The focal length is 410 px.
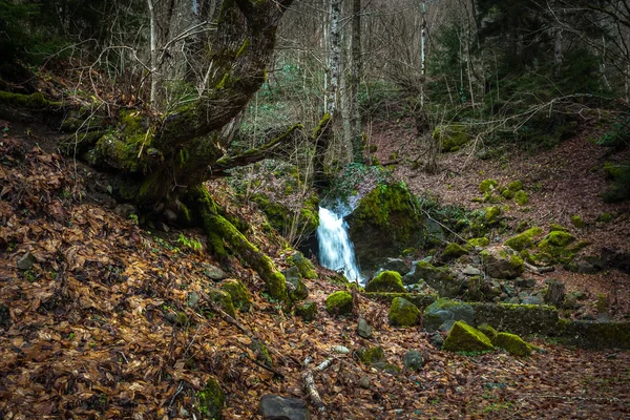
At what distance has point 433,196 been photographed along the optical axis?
15906 mm

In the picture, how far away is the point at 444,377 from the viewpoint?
5.59 metres

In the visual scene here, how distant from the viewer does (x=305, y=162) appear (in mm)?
11656

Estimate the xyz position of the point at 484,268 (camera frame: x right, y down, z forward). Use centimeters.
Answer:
(454, 156, 1086)

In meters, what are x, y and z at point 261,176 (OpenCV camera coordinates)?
(-1.51, -0.94, 11.58)

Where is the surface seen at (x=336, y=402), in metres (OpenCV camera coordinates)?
(0.23, 2.06, 4.34)

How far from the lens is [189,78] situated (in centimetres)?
721

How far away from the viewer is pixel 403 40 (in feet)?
68.8

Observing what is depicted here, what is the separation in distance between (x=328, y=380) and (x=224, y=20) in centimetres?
449

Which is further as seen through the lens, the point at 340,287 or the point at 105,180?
the point at 340,287

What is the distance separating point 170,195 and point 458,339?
198 inches

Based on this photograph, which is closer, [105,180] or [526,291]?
[105,180]

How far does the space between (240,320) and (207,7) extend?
742 cm

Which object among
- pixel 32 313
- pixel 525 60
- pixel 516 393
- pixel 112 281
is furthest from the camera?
pixel 525 60

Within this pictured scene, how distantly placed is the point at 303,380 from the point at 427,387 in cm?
188

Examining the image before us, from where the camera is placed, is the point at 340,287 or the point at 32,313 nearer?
the point at 32,313

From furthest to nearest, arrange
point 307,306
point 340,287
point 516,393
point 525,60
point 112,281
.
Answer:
point 525,60, point 340,287, point 307,306, point 516,393, point 112,281

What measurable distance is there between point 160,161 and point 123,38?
5.46m

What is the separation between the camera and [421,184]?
56.8 feet

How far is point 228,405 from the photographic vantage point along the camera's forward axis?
3.53 metres

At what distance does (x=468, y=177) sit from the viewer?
1734cm

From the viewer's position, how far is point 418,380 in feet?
18.0

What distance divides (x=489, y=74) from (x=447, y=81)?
2.74 meters
